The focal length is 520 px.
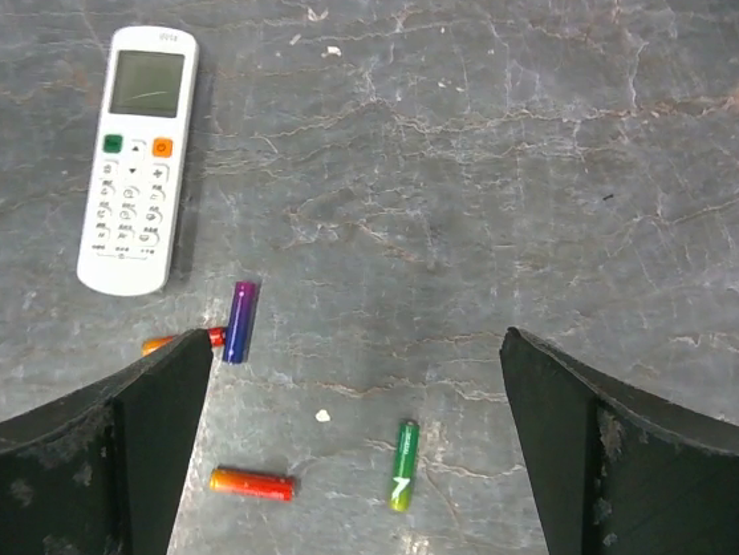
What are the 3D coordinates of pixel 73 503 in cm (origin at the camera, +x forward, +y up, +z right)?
(7.8, -3.5, -4.5)

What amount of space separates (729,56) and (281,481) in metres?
0.34

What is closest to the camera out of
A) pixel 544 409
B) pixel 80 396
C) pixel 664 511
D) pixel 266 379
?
pixel 664 511

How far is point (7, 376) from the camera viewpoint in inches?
10.89

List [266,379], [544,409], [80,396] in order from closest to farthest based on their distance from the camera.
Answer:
[80,396] < [544,409] < [266,379]

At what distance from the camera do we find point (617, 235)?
0.28m

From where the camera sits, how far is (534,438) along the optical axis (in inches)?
4.91

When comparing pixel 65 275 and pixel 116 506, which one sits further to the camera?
pixel 65 275

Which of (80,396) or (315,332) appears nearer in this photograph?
(80,396)

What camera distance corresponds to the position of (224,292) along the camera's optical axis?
0.28m

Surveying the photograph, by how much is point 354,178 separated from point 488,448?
16.1cm

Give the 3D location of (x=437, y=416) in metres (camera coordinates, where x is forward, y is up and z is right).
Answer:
(0.273, -0.073, 0.035)

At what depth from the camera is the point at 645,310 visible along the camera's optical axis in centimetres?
27.8

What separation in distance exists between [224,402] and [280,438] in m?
0.04

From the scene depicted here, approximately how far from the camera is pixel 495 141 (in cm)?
28.8

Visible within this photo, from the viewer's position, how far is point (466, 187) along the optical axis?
0.28m

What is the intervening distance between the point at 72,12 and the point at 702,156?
1.211 feet

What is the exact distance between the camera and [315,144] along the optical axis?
28.9 cm

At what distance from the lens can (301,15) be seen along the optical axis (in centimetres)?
29.7

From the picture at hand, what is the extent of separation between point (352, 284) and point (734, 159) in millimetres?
221

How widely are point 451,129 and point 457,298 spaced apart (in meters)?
0.09

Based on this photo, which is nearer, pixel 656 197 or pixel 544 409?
pixel 544 409

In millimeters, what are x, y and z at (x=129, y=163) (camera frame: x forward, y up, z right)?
(265, 59, -124)
